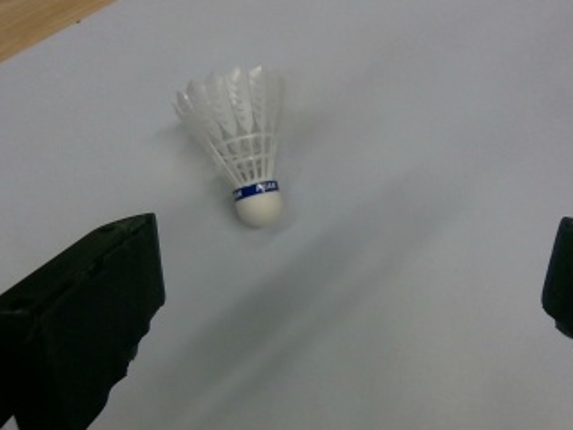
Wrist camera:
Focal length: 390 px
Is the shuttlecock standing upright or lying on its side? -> The shuttlecock is lying on its side.
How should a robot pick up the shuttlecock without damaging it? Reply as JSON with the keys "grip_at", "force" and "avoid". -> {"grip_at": "the rounded base", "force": "gentle", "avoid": "squeezing or bending the skirt"}
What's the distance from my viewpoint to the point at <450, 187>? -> 23.5 cm
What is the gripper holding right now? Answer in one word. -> Nothing
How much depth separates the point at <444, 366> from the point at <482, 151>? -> 3.8 cm
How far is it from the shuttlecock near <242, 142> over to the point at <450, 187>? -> 13.0 cm
